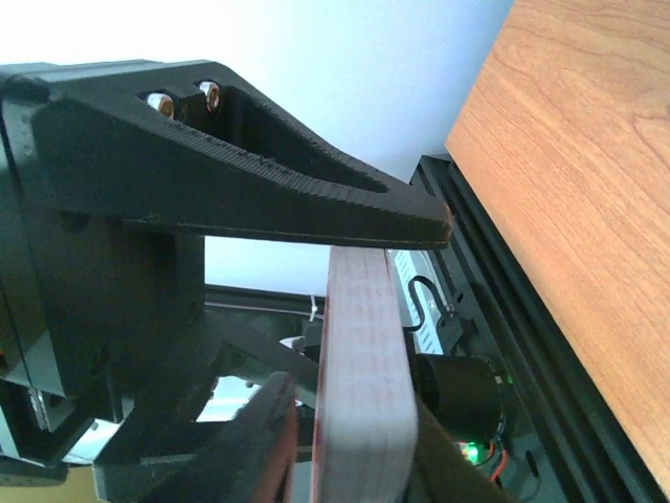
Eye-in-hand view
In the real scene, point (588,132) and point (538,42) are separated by 0.108 m, point to point.
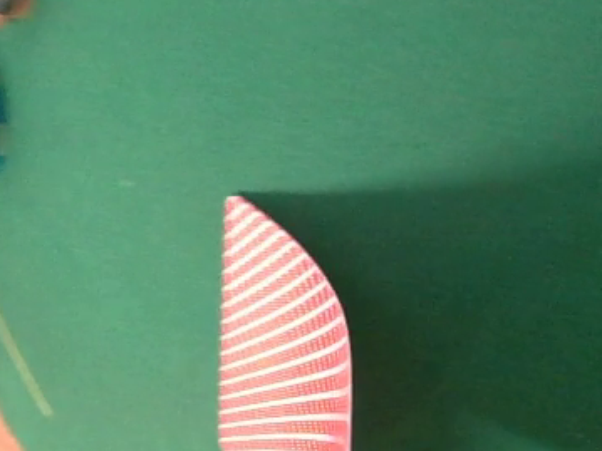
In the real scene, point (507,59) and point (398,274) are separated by 0.038 m, point to point.
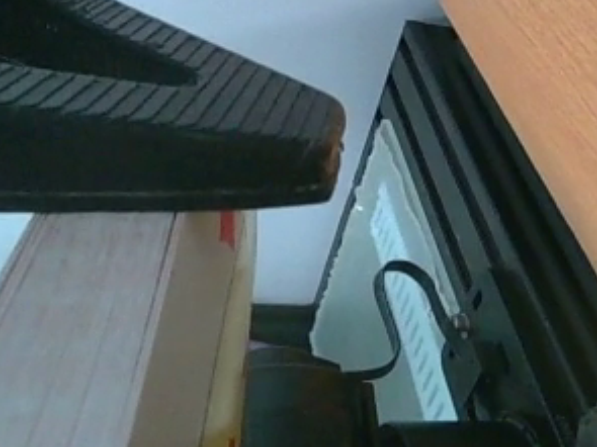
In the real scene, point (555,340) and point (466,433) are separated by 0.052 m, point to point.
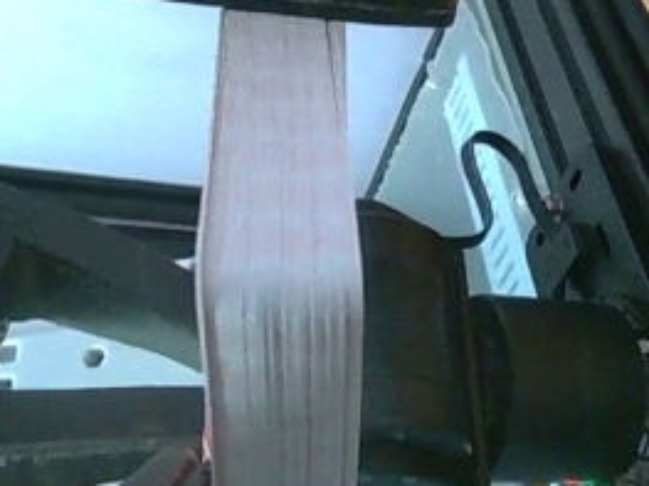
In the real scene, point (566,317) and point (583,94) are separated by 0.130 m, point to point.
